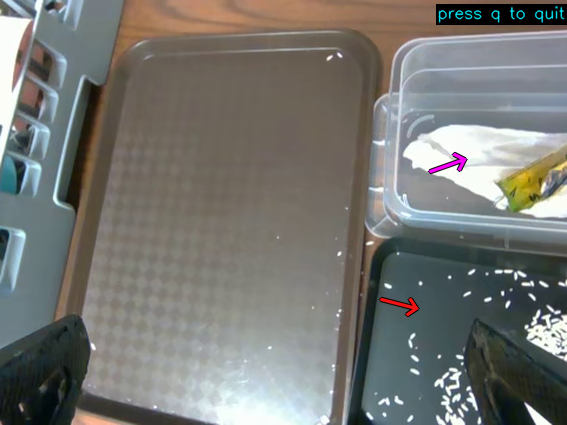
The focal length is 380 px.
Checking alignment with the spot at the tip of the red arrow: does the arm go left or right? right
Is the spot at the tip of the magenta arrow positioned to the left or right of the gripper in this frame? right
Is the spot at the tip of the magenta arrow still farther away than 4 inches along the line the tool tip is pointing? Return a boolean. true
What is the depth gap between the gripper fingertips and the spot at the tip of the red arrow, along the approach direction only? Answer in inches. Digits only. 7.7
